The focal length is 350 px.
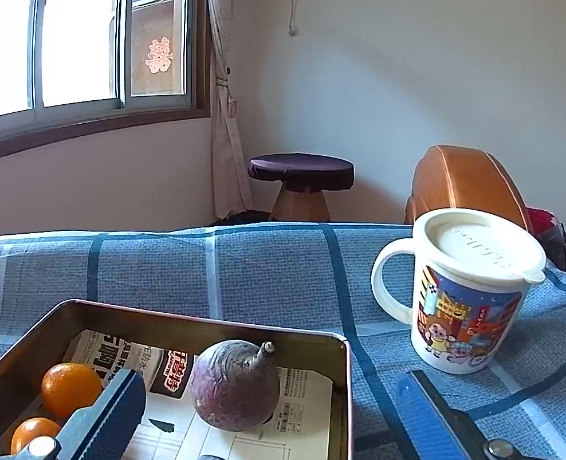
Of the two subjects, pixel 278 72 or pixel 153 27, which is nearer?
pixel 153 27

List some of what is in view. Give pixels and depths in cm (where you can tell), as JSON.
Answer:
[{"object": "lidded picture mug", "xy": [465, 295], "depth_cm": 19.2}, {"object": "purple root", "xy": [234, 386], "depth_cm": 16.0}, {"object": "stool", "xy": [299, 180], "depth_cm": 189.9}, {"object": "tin tray", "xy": [207, 318]}]

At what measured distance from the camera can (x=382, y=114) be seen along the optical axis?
2.176 metres

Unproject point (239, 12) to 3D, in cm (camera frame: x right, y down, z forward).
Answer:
(-28.9, -158.5, 218.6)

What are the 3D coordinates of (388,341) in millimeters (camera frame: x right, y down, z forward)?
(85, 87, 262)

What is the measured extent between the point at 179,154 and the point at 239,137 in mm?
637

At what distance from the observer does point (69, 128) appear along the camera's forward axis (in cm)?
122.9

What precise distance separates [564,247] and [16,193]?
82.91 inches

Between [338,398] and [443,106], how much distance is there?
2.277 metres

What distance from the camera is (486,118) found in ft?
6.383

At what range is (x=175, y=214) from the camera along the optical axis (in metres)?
2.030

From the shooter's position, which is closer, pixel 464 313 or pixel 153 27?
pixel 464 313

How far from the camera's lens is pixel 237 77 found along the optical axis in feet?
7.726

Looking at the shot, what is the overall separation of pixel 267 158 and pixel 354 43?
1.004 metres

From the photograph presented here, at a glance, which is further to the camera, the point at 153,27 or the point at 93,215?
the point at 153,27

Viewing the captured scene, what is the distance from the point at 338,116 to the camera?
2.271m

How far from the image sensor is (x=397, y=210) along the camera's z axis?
2350 mm

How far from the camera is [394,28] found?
6.397ft
